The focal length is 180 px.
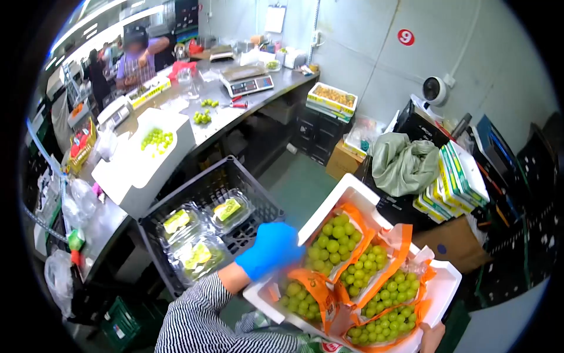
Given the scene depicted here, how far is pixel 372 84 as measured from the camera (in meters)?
1.547

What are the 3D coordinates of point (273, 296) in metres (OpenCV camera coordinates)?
(-0.045, 0.252, 0.325)

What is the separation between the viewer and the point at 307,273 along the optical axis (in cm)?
34.9

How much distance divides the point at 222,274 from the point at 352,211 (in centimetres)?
34.5

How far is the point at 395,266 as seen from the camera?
1.237ft

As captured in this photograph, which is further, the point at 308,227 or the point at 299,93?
the point at 299,93

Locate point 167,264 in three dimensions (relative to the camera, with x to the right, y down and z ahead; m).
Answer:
(-0.458, 0.310, 0.472)

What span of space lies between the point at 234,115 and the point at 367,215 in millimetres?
916

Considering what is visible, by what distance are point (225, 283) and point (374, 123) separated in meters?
1.860

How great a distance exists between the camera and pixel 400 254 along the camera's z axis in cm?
39.7

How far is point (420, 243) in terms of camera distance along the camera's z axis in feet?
4.376

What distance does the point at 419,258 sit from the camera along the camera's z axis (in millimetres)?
366

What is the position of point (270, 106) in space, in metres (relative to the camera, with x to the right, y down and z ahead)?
(-0.258, -0.789, 1.849)

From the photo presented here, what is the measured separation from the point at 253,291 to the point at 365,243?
0.948 feet

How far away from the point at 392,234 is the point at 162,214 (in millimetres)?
778

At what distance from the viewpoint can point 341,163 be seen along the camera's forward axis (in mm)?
1818

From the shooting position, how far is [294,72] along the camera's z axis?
1.565 metres

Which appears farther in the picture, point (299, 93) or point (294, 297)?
point (299, 93)

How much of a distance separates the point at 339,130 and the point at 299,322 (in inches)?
60.89

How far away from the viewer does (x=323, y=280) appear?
14.78 inches
